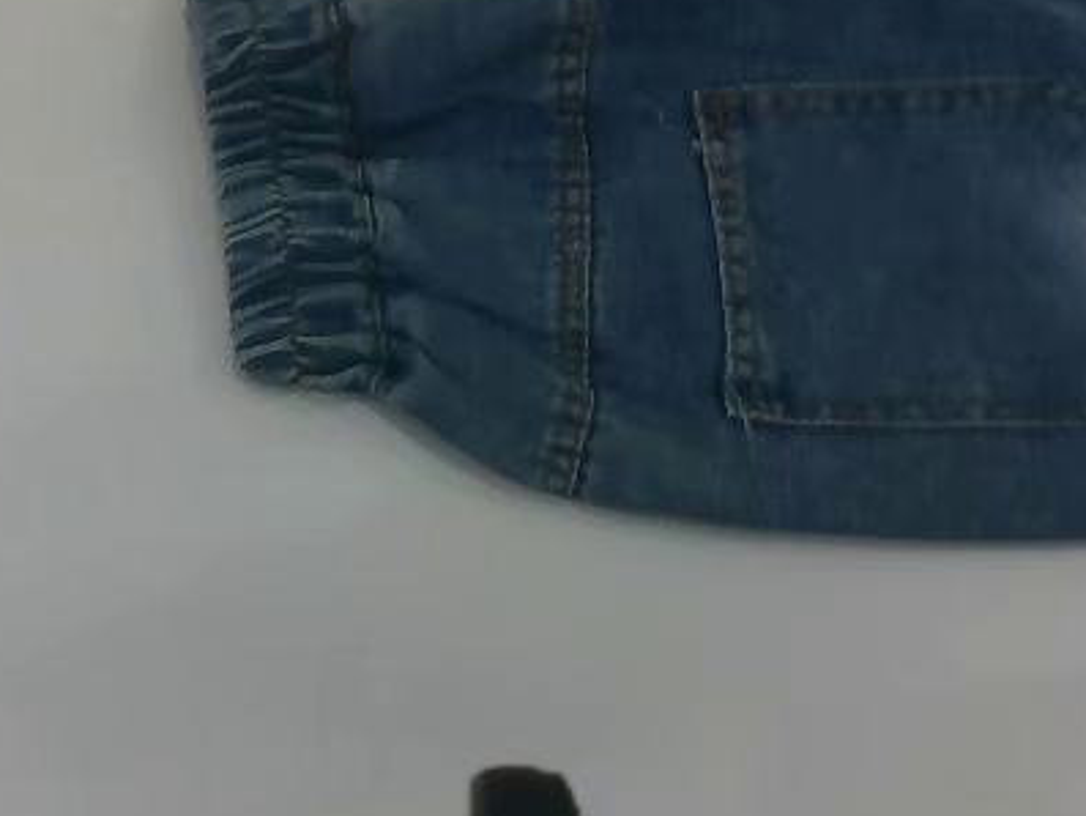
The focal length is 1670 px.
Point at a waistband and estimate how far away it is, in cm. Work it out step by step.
Pixel: (263, 12)
Opposite edges: (208, 117), (352, 97)
Size in the image = sqrt((352 - 208)^2 + (117 - 97)^2) = 145 px
Actual size ≈ 4.1 cm
Distance = focal length * actual size / size in the image = 1670 * 4.1 / 145 = 47.2 cm
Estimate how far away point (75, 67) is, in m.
0.51
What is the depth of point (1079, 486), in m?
0.43
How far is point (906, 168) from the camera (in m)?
0.47
